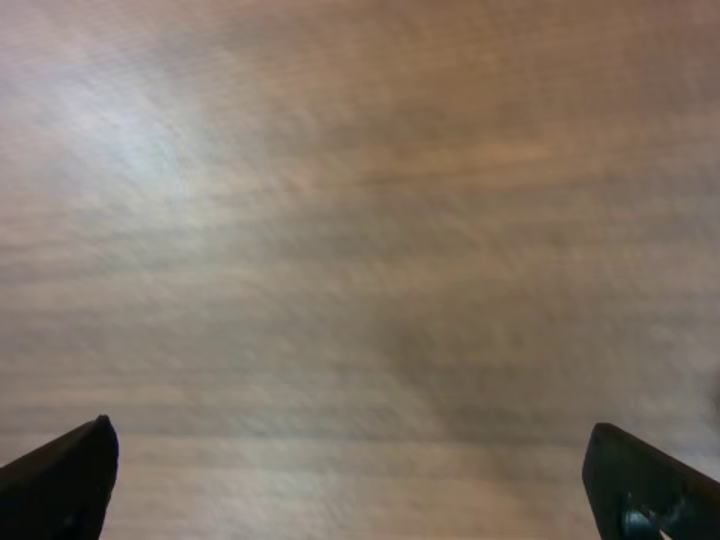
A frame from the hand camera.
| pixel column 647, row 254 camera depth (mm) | 138 |
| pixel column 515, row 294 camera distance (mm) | 148 |
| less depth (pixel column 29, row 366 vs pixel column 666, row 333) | pixel column 666, row 333 |
